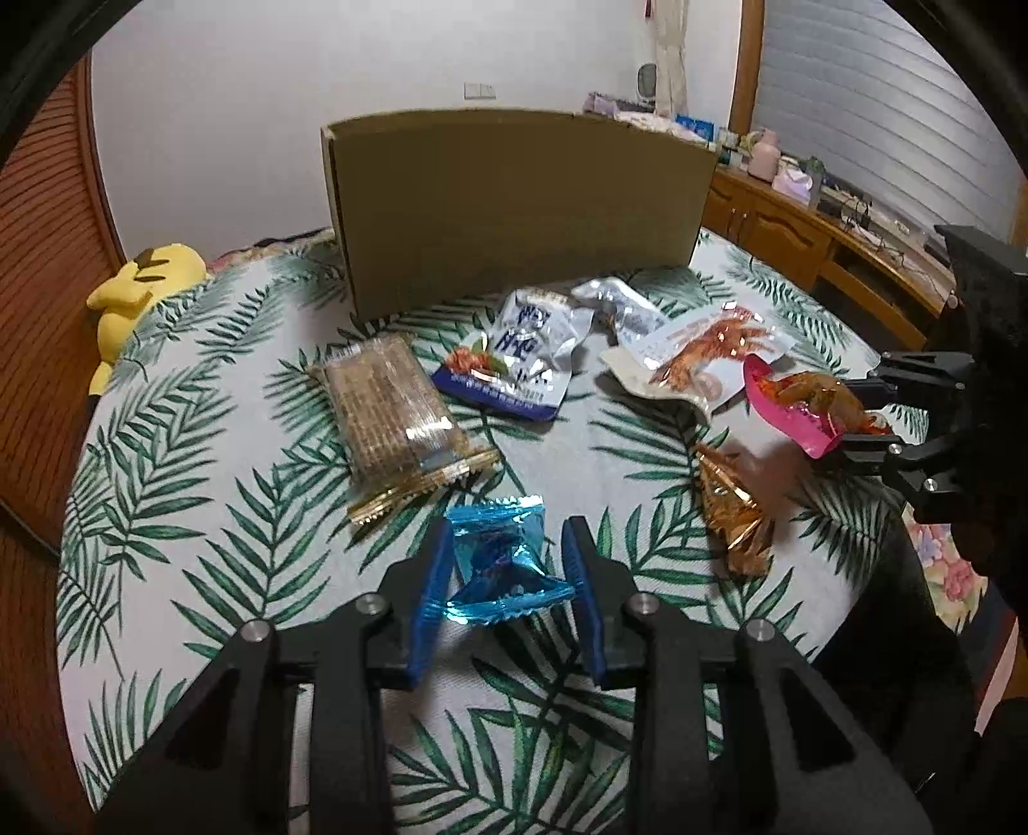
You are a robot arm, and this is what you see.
What is the Euclidean distance between the blue foil snack packet @ (512,367) and the cardboard box @ (448,204)? Use a full sentence. -> From the blue foil snack packet @ (512,367) to the cardboard box @ (448,204) it is 4.2 in.
ok so the crinkled blue foil packet @ (498,537) and the cardboard box @ (448,204), which one is further away from the camera in this shot
Use a full sentence. -> Of the two, the crinkled blue foil packet @ (498,537) and the cardboard box @ (448,204), the farther is the cardboard box.
would the blue foil snack packet @ (512,367) be more than 1.5 in across
(Y/N) -> Y.
